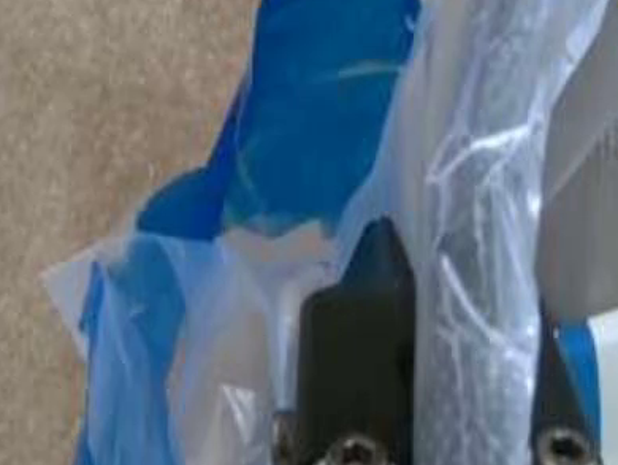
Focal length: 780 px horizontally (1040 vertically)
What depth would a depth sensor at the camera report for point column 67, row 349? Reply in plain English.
From where the picture was taken, point column 67, row 349 is about 0.401 metres away.

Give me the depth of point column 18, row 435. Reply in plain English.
Relative to the camera, point column 18, row 435 sits at a depth of 0.382 metres.

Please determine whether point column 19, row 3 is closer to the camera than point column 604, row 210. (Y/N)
N

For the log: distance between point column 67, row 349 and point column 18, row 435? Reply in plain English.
The distance separating point column 67, row 349 and point column 18, row 435 is roughly 0.040 metres.

